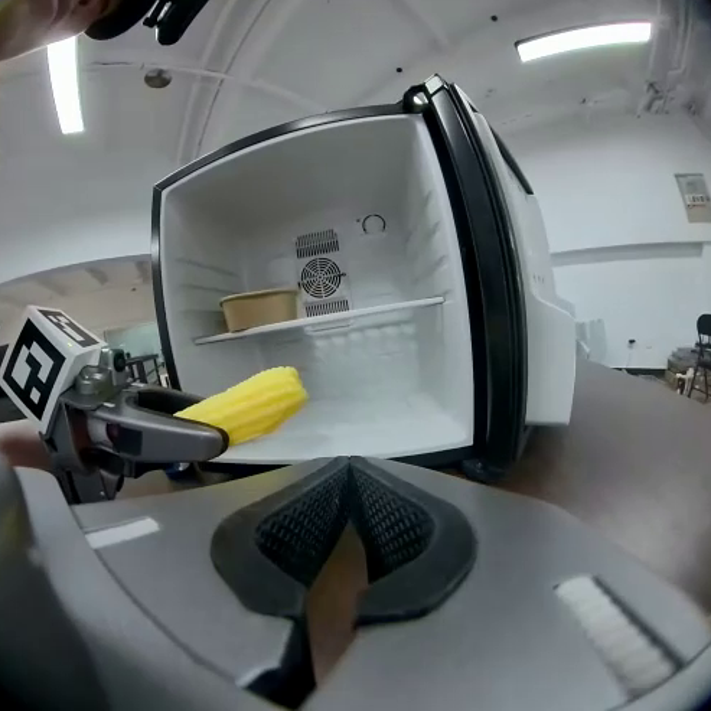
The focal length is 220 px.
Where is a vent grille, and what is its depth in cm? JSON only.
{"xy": [316, 243], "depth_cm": 43.6}
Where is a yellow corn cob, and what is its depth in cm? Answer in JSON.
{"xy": [258, 404], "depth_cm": 16.3}
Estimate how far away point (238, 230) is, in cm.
40.8
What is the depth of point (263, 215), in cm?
39.1
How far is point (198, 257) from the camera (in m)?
0.310
